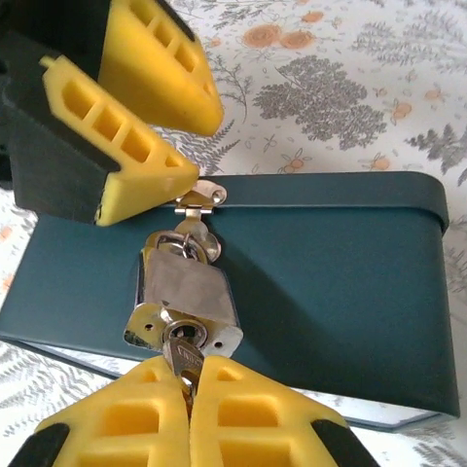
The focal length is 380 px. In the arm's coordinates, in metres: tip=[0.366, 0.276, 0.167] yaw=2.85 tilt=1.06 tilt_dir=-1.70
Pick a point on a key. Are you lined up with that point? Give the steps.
Key: pixel (184, 348)
Spot straight below the gripper: (262, 441)
Error right in the picture ≈ 0.000 m
Error up in the picture ≈ 0.006 m
Picture right, in the arm's axes = (cos(yaw), sin(yaw)) = (cos(2.85), sin(2.85)) = (-0.958, 0.287)
Picture up, in the arm's axes = (-sin(yaw), cos(yaw)) = (-0.287, -0.958)
Move = error right · picture right + error up · picture up = 0.000 · (-0.958, 0.287) + 0.006 · (-0.287, -0.958) = (-0.002, -0.006) m
Target = tip + move = (0.366, 0.276) + (-0.002, -0.006) = (0.364, 0.270) m
Length of the move = √((-0.002)² + (-0.006)²) = 0.006 m
Lined up (within 0.02 m)? 0.006 < 0.02, so yes
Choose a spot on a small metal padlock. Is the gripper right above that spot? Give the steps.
Small metal padlock: pixel (184, 282)
Spot straight below the gripper: (262, 441)
Error right in the picture ≈ -0.002 m
Error up in the picture ≈ 0.027 m
Picture right, in the arm's axes = (cos(yaw), sin(yaw)) = (cos(2.85), sin(2.85)) = (-0.958, 0.287)
Picture up, in the arm's axes = (-sin(yaw), cos(yaw)) = (-0.287, -0.958)
Move = error right · picture right + error up · picture up = -0.002 · (-0.958, 0.287) + 0.027 · (-0.287, -0.958) = (-0.006, -0.026) m
Target = tip + move = (0.366, 0.276) + (-0.006, -0.026) = (0.360, 0.250) m
Length of the move = √((-0.006)² + (-0.026)²) = 0.027 m
Lined up (within 0.02 m)? 0.027 ≥ 0.02, so no
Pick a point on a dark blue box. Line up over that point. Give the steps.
Dark blue box: pixel (328, 263)
Spot straight below the gripper: (262, 441)
Error right in the picture ≈ 0.041 m
Error up in the picture ≈ 0.038 m
Picture right, in the arm's axes = (cos(yaw), sin(yaw)) = (cos(2.85), sin(2.85)) = (-0.958, 0.287)
Picture up, in the arm's axes = (-sin(yaw), cos(yaw)) = (-0.287, -0.958)
Move = error right · picture right + error up · picture up = 0.041 · (-0.958, 0.287) + 0.038 · (-0.287, -0.958) = (-0.050, -0.025) m
Target = tip + move = (0.366, 0.276) + (-0.050, -0.025) = (0.316, 0.251) m
Length of the move = √((-0.050)² + (-0.025)²) = 0.056 m
Lined up before moving (within 0.02 m)? 0.056 ≥ 0.02, so no
